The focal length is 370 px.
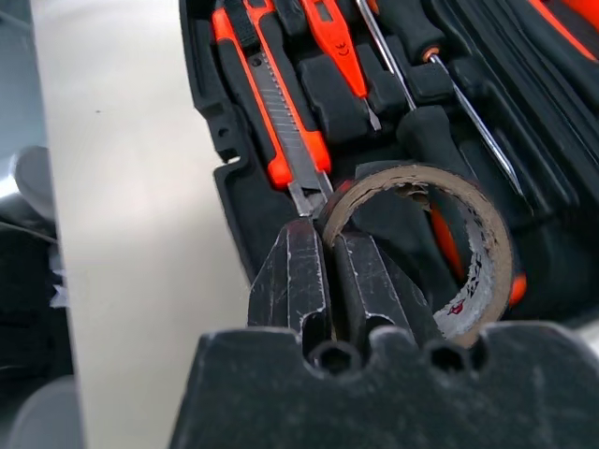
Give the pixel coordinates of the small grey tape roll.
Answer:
[468, 253]

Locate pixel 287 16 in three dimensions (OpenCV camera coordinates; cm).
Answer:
(-0.5, -11.4, 20.6)

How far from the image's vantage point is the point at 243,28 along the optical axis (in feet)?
0.673

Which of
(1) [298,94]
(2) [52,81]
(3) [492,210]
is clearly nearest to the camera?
(3) [492,210]

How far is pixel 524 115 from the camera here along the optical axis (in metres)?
0.165

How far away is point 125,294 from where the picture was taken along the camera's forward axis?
17.8 centimetres

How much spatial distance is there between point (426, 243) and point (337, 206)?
0.200 feet

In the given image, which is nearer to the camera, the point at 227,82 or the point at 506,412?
the point at 506,412

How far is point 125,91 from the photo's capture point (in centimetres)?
22.4

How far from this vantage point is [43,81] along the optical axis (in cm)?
23.3

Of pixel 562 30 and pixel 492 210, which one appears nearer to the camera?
pixel 492 210

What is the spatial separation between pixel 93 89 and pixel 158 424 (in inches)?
7.61

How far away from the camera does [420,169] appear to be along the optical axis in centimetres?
10.6

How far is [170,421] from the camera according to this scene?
157 millimetres

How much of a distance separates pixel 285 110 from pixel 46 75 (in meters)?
0.168

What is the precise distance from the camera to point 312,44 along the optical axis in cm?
20.9

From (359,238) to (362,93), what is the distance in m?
0.112

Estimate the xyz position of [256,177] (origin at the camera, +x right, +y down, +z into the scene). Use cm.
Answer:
(-1.7, -2.0, 16.7)
